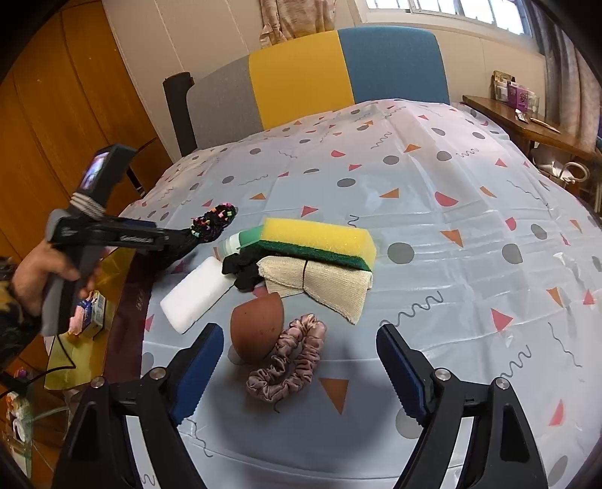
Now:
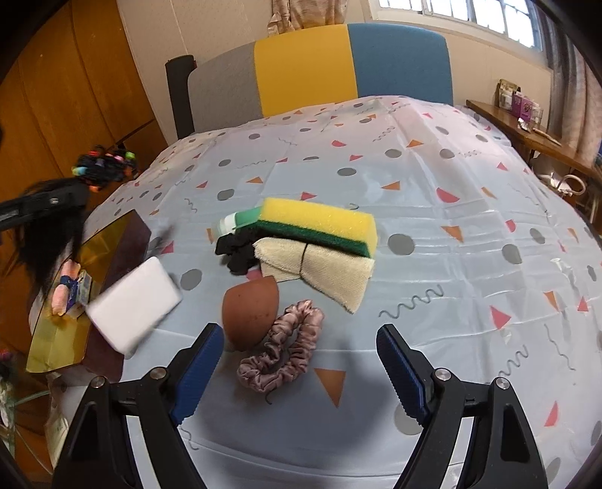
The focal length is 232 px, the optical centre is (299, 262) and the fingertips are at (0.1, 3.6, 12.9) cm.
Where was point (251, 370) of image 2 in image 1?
[259, 382]
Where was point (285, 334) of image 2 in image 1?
[290, 347]
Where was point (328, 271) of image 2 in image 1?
[328, 285]
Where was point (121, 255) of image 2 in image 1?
[132, 276]
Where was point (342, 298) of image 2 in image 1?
[344, 310]
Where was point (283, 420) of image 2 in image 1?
[291, 427]
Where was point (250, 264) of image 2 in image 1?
[255, 281]
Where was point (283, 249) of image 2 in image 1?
[284, 267]
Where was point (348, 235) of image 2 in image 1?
[344, 251]
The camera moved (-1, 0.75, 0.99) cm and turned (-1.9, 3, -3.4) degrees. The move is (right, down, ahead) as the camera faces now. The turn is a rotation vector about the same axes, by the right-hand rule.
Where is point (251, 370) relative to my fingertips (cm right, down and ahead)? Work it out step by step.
Match in image 1: (259, 382)
Lens distortion: noticeable, but triangulation still works here
Corrected for the turn = (259, 382) rotated by (1.9, -3, 3.4) degrees = (240, 371)
Disparity in x = 240 − 251 = -11 px
Pixels from centre = 240 − 299 = -59 px
Depth = (focal length × move right − pixels from centre × move ahead) ÷ disparity = (232 × (-1) − (-59) × 0.99) ÷ (-11) = (-232 − (-58.41)) ÷ (-11) = -173.59 ÷ (-11) = 15.8 cm
Right of the camera ≈ -3.6 cm
Down from the camera ≈ 8.1 cm
From the fingertips = (right, down, depth) − fingertips = (-3.6, 8.1, 15.8) − (0.1, 3.6, 12.9) = (-3.7, 4.5, 2.9) cm
Between the fingers? no
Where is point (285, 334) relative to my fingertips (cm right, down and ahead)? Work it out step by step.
Match in image 1: (290, 347)
Lens distortion: small
Corrected for the turn = (290, 347) rotated by (1.9, -3, 3.4) degrees = (273, 338)
Disparity in x = 273 − 285 = -12 px
Pixels from centre = 273 − 299 = -26 px
Depth = (focal length × move right − pixels from centre × move ahead) ÷ disparity = (232 × (-1) − (-26) × 0.99) ÷ (-12) = (-232 − (-25.74)) ÷ (-12) = -206.26 ÷ (-12) = 17.2 cm
Right of the camera ≈ -1.1 cm
Down from the camera ≈ 5.5 cm
From the fingertips = (right, down, depth) − fingertips = (-1.1, 5.5, 17.2) − (0.1, 3.6, 12.9) = (-1.2, 1.9, 4.3) cm
Between the fingers? no
